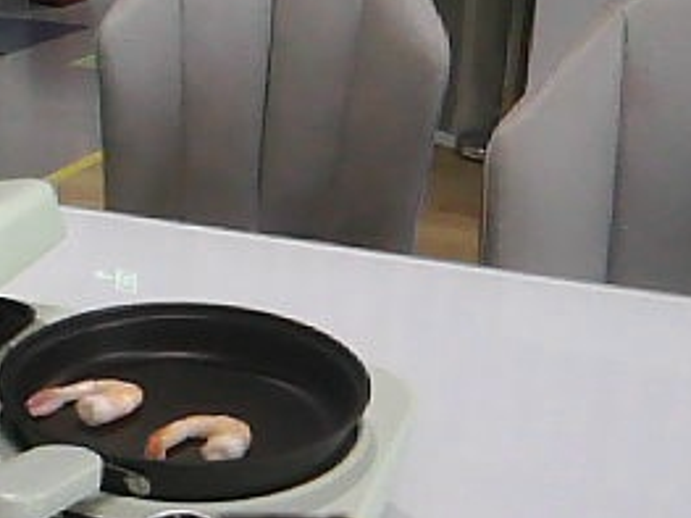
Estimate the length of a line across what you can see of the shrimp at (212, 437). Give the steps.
Physical size ~ 4.3 cm
Opposite edges: (148, 437), (250, 437)
Apparent size = 250 - 148 = 102 px
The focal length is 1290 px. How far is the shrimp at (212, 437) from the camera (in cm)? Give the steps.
Distance from the camera = focal length * physical size / apparent size = 1290 * 4.3 / 102 = 54.4 cm
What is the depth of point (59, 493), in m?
0.438
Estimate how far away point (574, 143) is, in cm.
128.6
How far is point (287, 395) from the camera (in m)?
0.599
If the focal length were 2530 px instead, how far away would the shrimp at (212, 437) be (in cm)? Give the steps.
Distance from the camera = focal length * physical size / apparent size = 2530 * 4.3 / 102 = 106.7 cm
